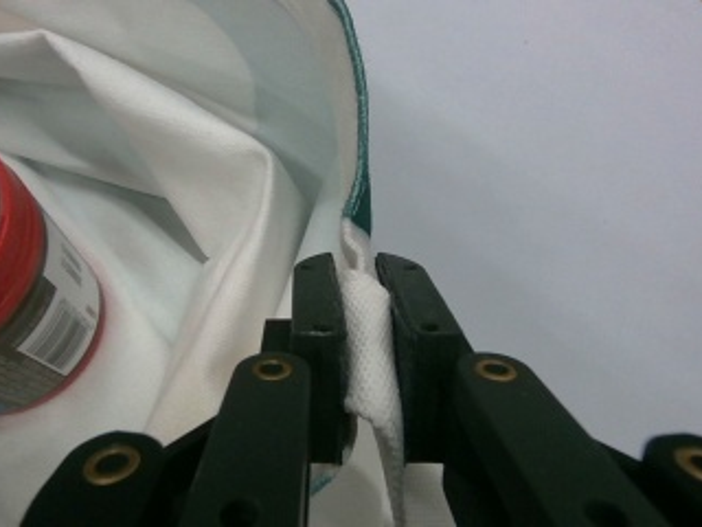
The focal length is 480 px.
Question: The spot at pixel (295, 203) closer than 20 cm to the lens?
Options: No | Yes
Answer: Yes

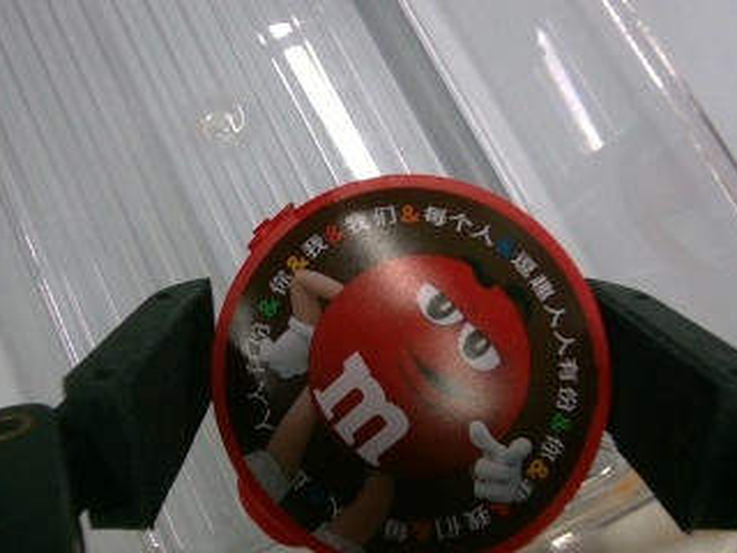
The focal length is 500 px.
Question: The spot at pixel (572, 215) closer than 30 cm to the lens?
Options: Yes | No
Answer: Yes

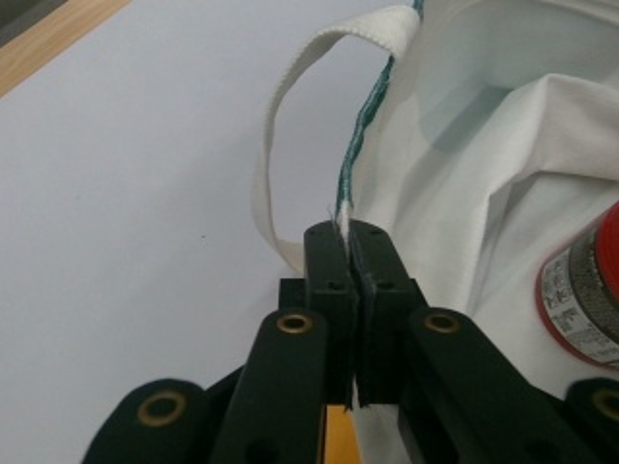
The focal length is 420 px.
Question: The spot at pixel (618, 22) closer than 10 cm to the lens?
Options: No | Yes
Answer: No

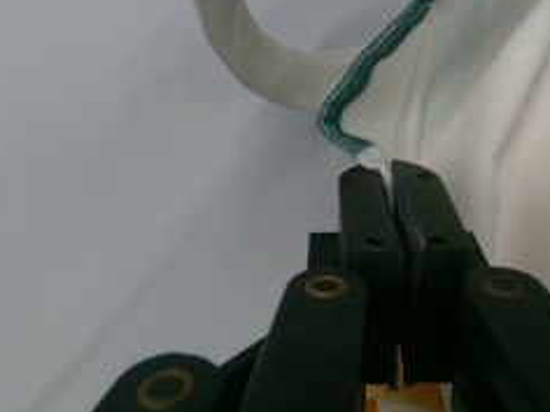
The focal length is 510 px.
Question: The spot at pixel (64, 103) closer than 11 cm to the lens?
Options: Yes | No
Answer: No

